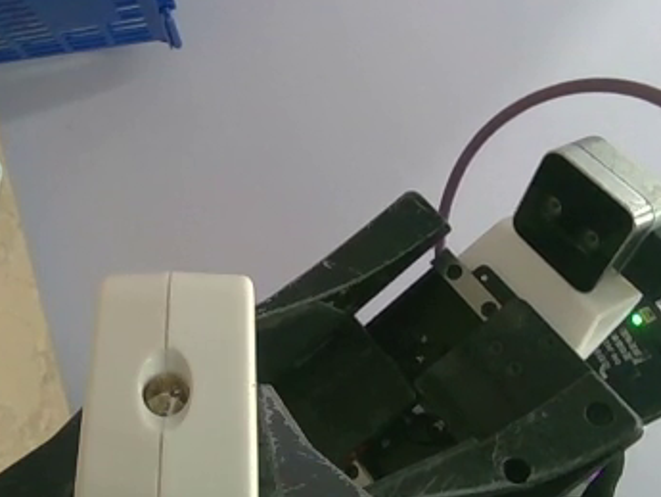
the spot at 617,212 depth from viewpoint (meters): 0.26
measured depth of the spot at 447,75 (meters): 0.82
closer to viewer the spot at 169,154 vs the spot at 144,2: spot at 144,2
